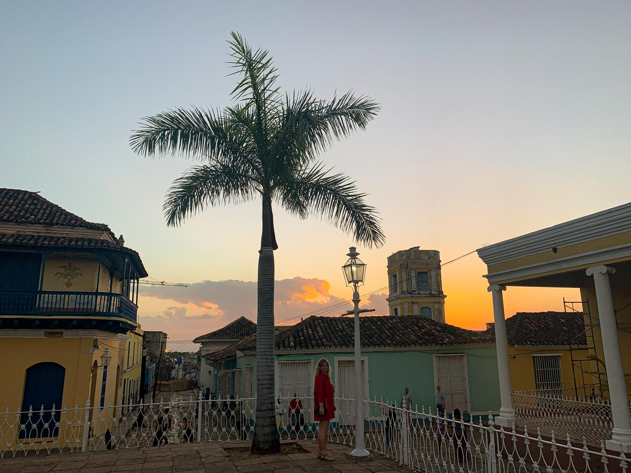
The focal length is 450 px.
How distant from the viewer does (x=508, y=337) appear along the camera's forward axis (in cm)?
1906

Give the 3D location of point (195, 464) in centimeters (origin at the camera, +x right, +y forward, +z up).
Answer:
(-216, 809, -412)

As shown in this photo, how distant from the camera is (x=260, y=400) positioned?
9.14m

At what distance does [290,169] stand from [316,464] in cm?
596

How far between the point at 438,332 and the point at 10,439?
628 inches

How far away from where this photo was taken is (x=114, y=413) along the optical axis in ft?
72.7

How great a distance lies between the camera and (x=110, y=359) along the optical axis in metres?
17.6

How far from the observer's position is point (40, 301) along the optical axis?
1469cm

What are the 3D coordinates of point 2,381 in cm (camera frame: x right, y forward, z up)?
(-993, 1420, -459)

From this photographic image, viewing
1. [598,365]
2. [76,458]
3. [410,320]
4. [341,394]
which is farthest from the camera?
[410,320]

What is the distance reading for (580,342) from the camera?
63.2 ft

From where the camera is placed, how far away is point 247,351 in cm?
1830

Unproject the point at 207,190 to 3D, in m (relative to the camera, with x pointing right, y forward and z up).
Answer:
(-2.48, 10.31, 1.06)

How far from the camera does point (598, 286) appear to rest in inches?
330

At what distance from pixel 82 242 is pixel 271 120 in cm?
892

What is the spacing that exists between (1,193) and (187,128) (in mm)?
13314

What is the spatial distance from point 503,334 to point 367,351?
7.42 metres

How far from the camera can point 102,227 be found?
17.2m

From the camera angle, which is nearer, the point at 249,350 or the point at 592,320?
the point at 592,320

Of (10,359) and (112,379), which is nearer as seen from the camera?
(10,359)

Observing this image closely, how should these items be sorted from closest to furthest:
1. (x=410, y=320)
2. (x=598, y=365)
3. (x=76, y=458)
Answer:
(x=76, y=458)
(x=598, y=365)
(x=410, y=320)

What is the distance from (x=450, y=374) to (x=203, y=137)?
45.5 feet

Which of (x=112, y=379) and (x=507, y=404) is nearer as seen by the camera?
(x=507, y=404)
